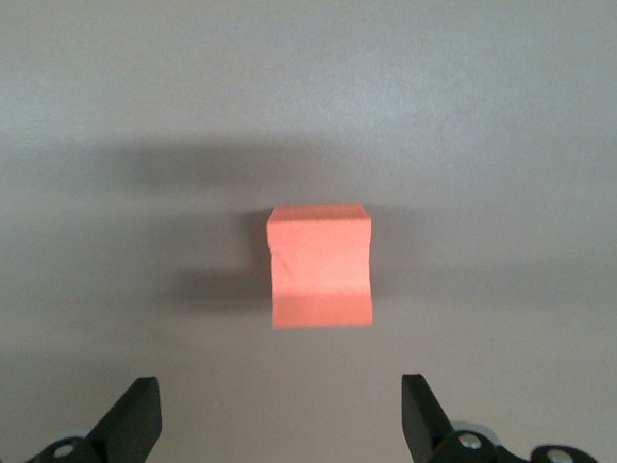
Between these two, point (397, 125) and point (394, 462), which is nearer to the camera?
point (397, 125)

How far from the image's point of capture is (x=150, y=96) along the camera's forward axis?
0.890 ft

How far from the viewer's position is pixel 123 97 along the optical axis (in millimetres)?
272

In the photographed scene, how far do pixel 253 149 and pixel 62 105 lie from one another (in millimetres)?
130

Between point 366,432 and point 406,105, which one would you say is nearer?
point 406,105

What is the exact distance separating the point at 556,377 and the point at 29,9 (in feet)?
1.482

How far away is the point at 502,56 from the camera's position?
0.868 feet

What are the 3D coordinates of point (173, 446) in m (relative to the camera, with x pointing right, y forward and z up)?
(-0.109, 0.330, -0.174)

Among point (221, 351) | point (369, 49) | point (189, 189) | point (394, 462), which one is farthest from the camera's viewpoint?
point (394, 462)

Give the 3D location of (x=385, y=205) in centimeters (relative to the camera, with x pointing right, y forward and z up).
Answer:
(5.4, 28.7, 1.8)

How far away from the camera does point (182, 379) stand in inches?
12.47

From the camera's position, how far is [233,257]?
295 mm

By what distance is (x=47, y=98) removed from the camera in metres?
0.272

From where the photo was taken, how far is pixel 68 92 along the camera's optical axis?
271mm

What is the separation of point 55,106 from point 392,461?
365 millimetres

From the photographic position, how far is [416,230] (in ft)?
0.952

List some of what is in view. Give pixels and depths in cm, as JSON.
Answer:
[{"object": "orange block", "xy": [320, 265], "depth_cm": 23.8}]

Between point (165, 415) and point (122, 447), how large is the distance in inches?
9.00
